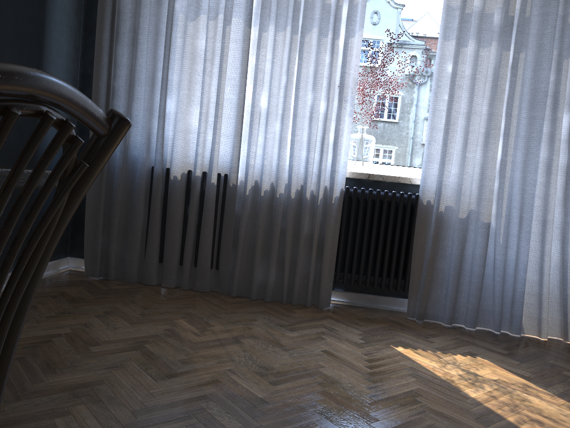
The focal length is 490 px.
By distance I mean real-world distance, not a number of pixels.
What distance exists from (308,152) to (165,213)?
0.96 meters

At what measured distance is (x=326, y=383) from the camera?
1.87 m

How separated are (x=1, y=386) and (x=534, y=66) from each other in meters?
2.98

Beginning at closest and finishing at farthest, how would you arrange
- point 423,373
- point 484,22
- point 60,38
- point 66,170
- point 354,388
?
point 66,170 → point 354,388 → point 423,373 → point 484,22 → point 60,38

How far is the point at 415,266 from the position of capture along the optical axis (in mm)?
2921

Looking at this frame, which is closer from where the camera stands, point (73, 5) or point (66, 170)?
point (66, 170)

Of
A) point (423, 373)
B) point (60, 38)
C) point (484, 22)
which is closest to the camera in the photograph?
point (423, 373)

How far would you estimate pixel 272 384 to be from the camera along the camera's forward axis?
1812 mm

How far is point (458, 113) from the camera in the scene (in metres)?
2.79

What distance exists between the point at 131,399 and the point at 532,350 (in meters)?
2.03

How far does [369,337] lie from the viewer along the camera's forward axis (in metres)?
2.50

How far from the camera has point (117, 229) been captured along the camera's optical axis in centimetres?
309

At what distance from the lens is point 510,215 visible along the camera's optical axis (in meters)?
2.81

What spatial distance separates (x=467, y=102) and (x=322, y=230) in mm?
1110

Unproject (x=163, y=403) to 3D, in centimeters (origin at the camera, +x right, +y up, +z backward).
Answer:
(-39, -58, -158)

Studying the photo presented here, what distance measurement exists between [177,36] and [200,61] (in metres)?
0.20

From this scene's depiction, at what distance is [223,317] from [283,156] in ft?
3.26

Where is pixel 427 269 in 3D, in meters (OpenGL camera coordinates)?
(0.83, -0.28, -2.87)

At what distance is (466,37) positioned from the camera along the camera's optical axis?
9.01ft

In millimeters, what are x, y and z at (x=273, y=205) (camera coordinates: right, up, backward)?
(-69, 100, -2977)

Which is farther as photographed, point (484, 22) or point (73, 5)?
point (73, 5)

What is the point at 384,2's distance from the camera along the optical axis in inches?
126

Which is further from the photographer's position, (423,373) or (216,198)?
(216,198)
